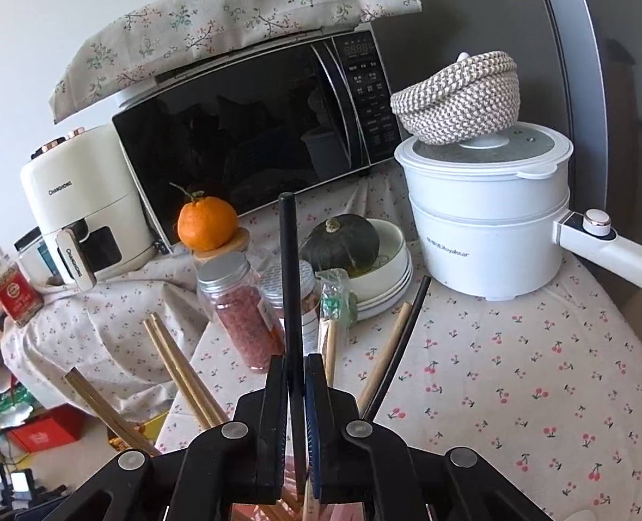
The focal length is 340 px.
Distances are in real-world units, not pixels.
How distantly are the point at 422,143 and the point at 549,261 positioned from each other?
0.732 feet

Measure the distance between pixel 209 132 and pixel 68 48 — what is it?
57.6 centimetres

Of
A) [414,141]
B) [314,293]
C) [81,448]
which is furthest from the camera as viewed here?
[81,448]

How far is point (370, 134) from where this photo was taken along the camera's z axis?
0.545 metres

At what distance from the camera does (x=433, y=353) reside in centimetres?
35.2

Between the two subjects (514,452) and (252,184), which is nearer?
(514,452)

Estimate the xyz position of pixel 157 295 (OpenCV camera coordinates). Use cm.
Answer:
(-28.5, 5.8, 53.4)

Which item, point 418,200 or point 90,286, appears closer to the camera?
point 418,200

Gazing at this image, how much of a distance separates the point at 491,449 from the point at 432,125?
0.342 m

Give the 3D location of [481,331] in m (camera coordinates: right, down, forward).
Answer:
(0.189, 0.080, 0.354)

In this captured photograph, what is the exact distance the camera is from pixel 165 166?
464 millimetres

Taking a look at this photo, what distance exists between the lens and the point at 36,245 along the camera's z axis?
543 mm

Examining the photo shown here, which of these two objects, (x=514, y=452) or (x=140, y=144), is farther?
(x=140, y=144)

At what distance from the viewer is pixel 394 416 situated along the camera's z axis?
29.8cm

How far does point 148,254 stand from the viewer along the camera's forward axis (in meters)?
0.588

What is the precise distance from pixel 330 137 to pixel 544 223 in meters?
0.358

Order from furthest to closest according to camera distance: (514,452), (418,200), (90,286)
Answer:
(90,286), (418,200), (514,452)

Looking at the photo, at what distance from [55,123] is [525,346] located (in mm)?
652

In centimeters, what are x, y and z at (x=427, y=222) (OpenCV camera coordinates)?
(12.9, -4.7, 39.3)

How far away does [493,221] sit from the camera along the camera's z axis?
32.1cm

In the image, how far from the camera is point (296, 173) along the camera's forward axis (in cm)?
54.6

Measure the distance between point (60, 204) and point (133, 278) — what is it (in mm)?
200

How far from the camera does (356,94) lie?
0.508 meters
